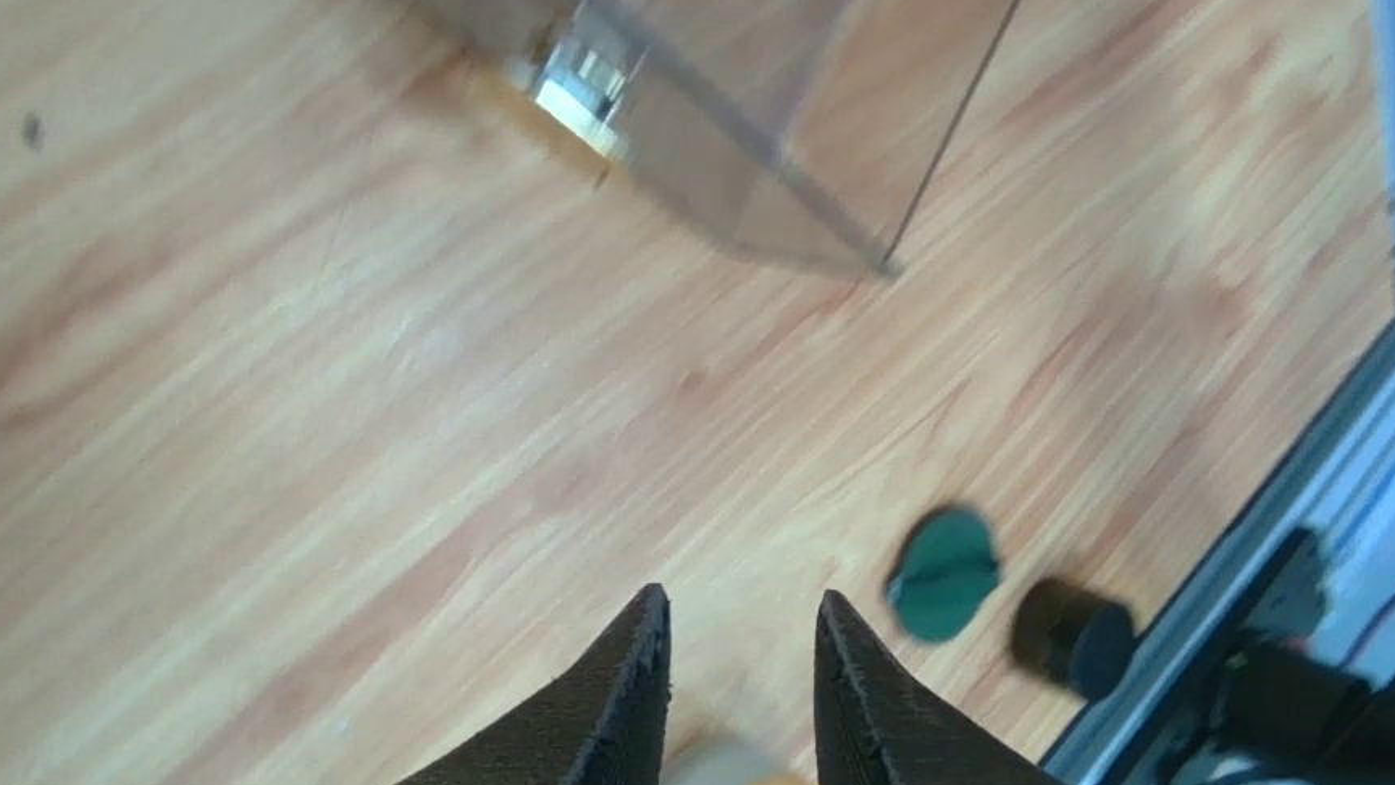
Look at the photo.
Operator: Going by the picture, should the jar be shifted left or right to make it more off-centre? Answer in JSON.
Robot: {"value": "right"}
Operator: Does moving the jar to the image centre require decreasing its x-coordinate? Answer in JSON.
Robot: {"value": "yes"}
